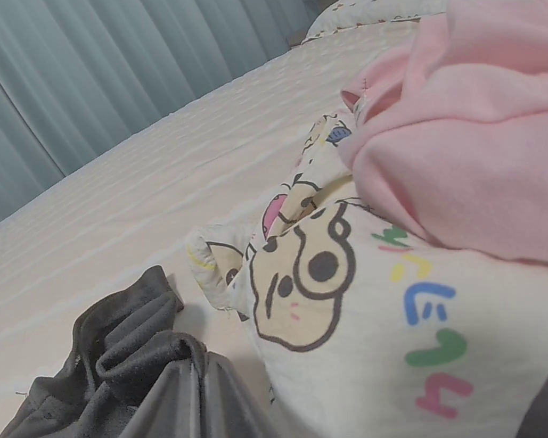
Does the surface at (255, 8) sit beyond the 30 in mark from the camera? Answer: Yes.
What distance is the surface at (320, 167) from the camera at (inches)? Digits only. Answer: 5.8
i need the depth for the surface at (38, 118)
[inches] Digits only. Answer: 37.0
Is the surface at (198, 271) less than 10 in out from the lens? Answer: Yes.
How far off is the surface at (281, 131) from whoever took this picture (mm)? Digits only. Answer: 329
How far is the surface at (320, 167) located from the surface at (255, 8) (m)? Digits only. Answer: 1.421
